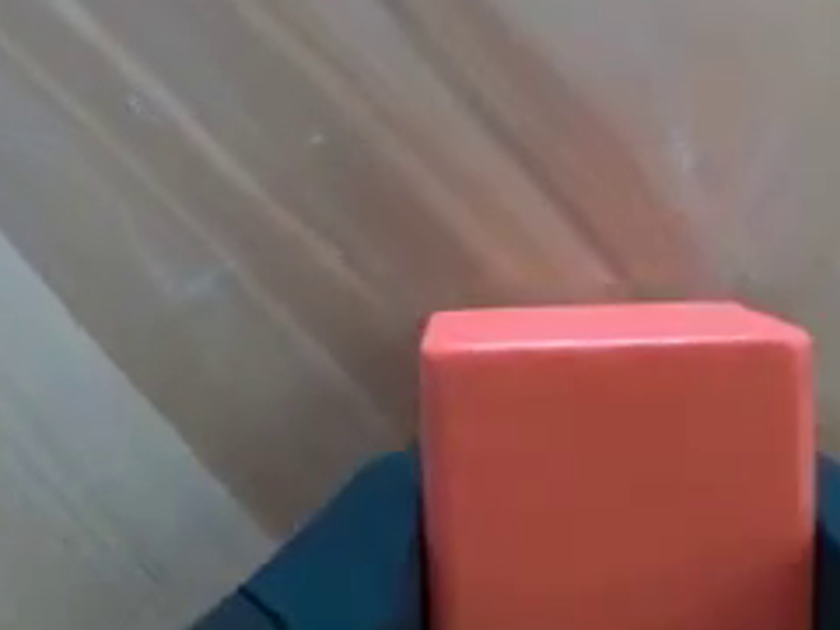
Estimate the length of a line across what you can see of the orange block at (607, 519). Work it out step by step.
True span ≈ 2.9 cm
Edge pixels: (427, 524), (812, 515)
Span in the image = √((812 - 427)² + (524 - 515)²) = 385 px
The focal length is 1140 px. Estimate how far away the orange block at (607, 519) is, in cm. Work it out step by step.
Depth = focal length · true span / span in the image = 1140 · 2.9 / 385 = 8.6 cm
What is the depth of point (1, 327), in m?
0.118
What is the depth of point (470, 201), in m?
0.118
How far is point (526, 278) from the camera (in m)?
0.118
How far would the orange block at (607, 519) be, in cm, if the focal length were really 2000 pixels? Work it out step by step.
Depth = focal length · true span / span in the image = 2000 · 2.9 / 385 = 15.1 cm
